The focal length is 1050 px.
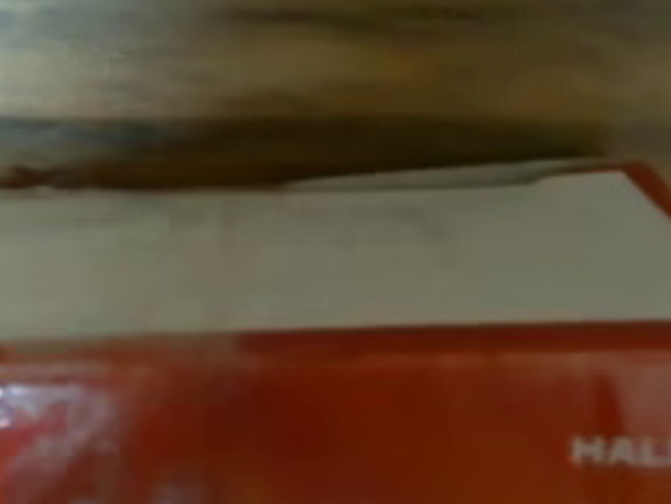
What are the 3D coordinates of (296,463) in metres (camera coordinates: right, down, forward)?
(-0.002, 0.011, 0.054)

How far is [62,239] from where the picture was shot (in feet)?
0.22

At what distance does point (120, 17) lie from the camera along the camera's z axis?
71 mm

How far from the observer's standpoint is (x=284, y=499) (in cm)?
5.5

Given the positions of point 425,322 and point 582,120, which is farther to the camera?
point 582,120

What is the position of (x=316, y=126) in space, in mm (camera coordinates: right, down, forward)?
(-2, -9, 76)

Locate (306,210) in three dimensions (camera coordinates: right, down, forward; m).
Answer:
(-0.002, -0.003, 0.071)

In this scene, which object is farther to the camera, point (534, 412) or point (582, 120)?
point (582, 120)

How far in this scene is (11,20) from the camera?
0.07 metres

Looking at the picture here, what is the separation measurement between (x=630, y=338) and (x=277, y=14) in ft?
0.11

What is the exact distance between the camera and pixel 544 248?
0.217 ft

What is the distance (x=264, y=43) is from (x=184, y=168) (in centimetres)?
1.1

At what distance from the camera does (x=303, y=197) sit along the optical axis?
2.92 inches

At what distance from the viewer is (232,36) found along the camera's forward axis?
73mm

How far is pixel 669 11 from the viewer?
7.6cm

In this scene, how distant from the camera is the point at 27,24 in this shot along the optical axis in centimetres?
7.0

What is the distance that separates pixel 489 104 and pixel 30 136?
33 millimetres

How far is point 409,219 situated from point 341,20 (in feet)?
0.05

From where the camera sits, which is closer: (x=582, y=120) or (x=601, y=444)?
(x=601, y=444)

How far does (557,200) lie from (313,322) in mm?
25
